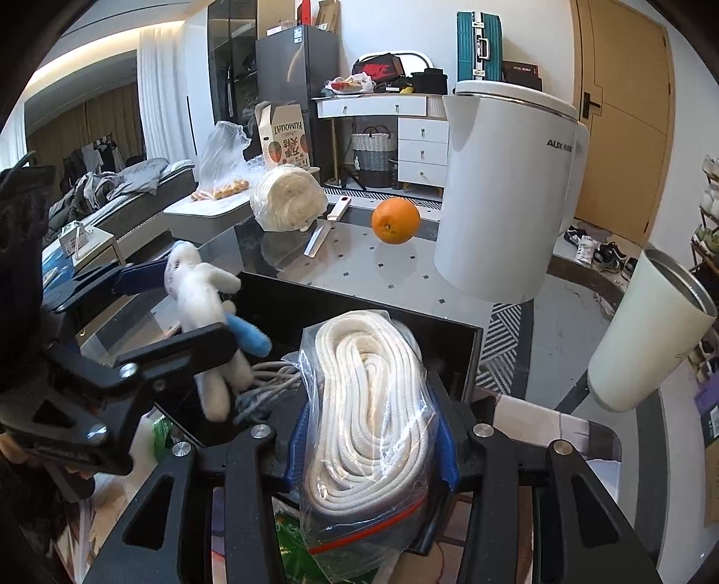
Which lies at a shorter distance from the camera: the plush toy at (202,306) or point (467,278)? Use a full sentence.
Between the plush toy at (202,306) and point (467,278), the one closer to the camera is the plush toy at (202,306).
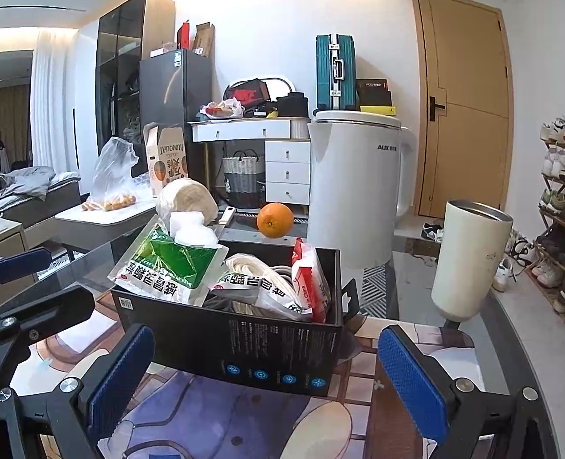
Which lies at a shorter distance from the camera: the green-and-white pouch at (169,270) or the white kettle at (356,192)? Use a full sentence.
Between the green-and-white pouch at (169,270) and the white kettle at (356,192), the one closer to the camera is the green-and-white pouch.
